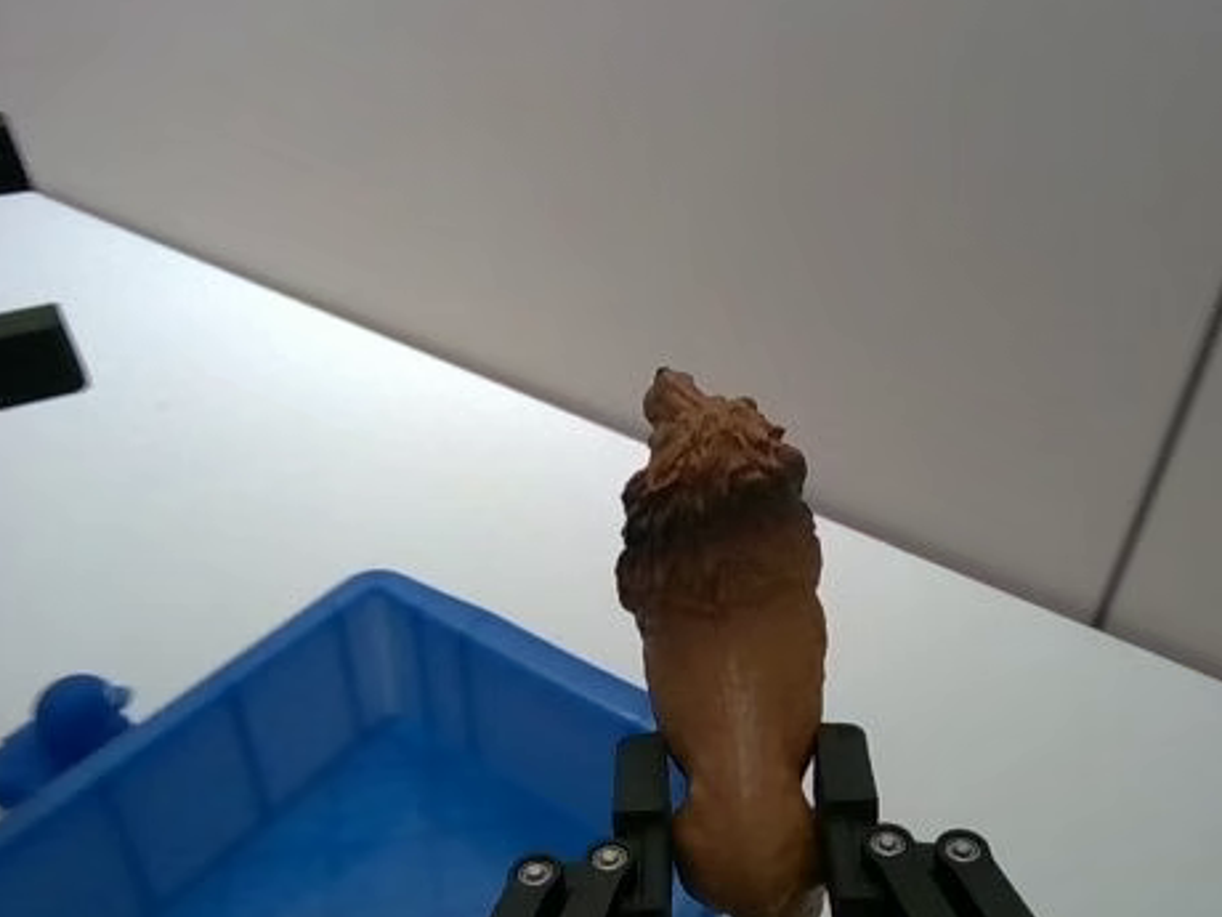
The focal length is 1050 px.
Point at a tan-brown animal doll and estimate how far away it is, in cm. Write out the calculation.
Position in the image: (718, 572)
Edges: (647, 678), (822, 666)
Apparent size = sqrt((822 - 647)**2 + (678 - 666)**2) = 175 px
True size ~ 2.9 cm
Distance = focal length * true size / apparent size = 1050 * 2.9 / 175 = 17.4 cm
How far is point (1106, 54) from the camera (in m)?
0.392
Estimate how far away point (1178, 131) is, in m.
0.390
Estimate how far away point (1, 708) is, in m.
0.419
